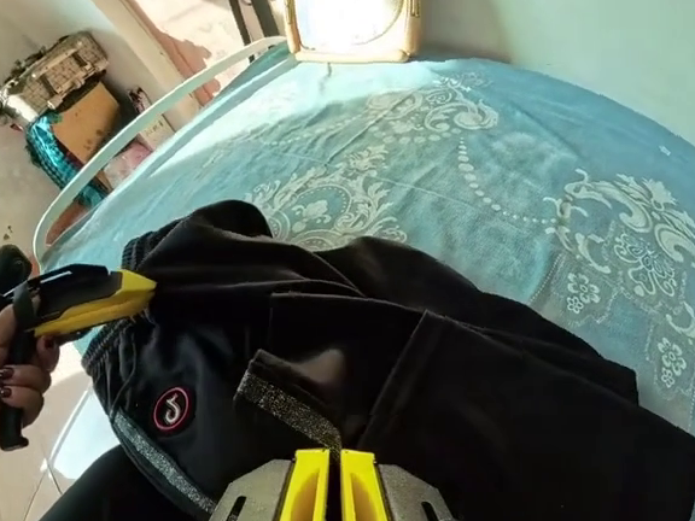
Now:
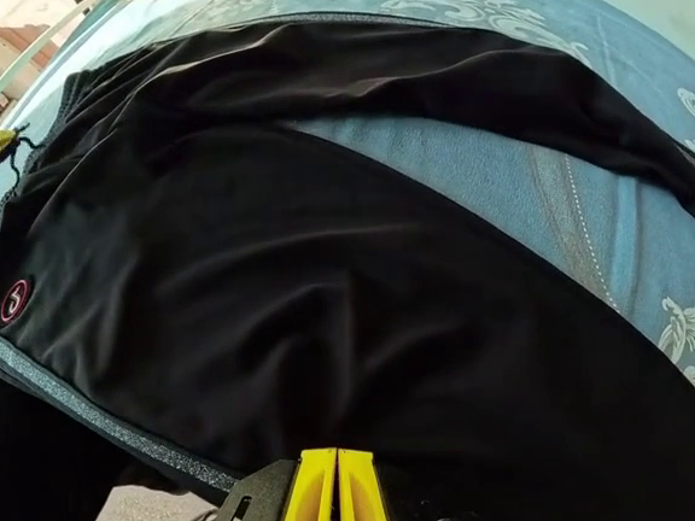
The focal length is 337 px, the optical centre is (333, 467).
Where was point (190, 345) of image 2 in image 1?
out of view
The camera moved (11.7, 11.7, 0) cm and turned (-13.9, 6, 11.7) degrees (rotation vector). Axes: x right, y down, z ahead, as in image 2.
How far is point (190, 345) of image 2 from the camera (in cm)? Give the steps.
Same point in image 1: out of view, so can't triangulate
Estimated depth: about 21.1 cm
